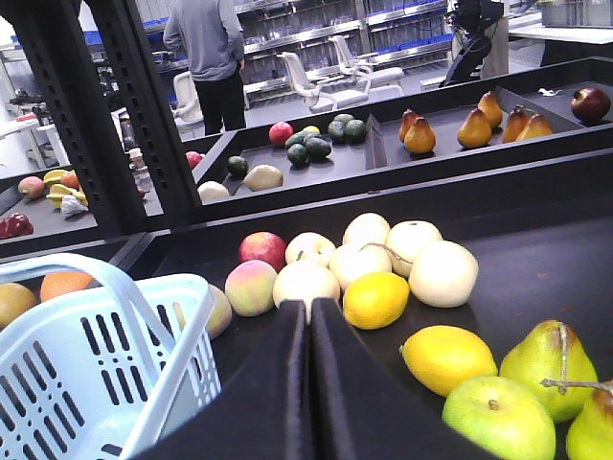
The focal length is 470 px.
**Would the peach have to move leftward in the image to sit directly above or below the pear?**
no

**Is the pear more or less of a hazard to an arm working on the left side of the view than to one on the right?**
less

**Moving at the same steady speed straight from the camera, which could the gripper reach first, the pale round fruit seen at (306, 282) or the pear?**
the pear

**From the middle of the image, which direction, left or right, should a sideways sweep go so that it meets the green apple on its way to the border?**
right

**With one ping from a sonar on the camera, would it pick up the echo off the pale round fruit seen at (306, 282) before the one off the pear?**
no

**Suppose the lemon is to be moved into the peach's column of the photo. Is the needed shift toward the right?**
no

